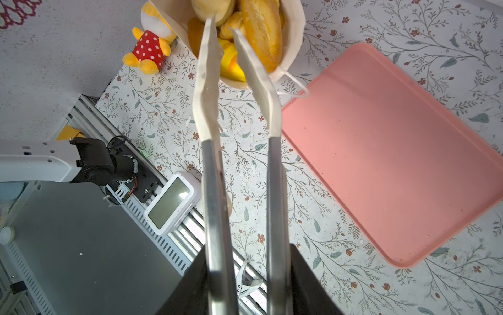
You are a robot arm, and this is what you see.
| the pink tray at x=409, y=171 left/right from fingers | 322mm right |
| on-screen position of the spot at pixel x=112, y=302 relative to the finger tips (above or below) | below |
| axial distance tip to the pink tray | 233mm |
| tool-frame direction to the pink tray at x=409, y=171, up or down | down |
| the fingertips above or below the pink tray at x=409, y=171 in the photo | below |
